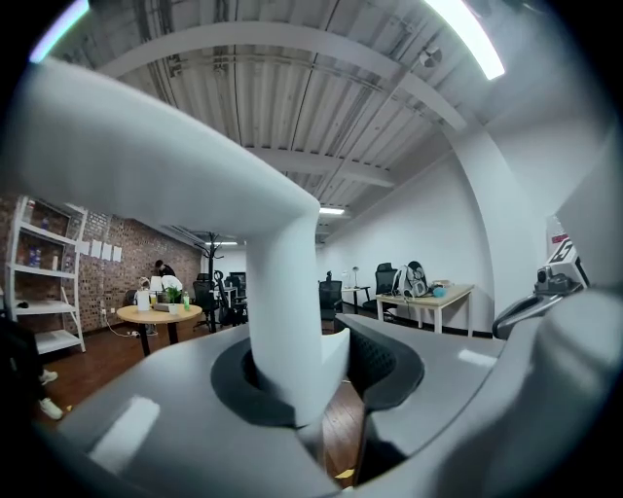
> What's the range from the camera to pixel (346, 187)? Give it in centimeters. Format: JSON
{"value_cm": 325.1}
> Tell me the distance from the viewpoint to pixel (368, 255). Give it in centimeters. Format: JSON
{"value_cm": 363.9}
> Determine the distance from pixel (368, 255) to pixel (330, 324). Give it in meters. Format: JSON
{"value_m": 1.926}
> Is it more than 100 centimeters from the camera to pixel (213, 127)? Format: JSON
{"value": true}
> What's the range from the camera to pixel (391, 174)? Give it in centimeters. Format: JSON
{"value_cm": 261.6}
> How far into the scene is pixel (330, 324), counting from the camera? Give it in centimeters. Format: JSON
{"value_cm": 294.6}
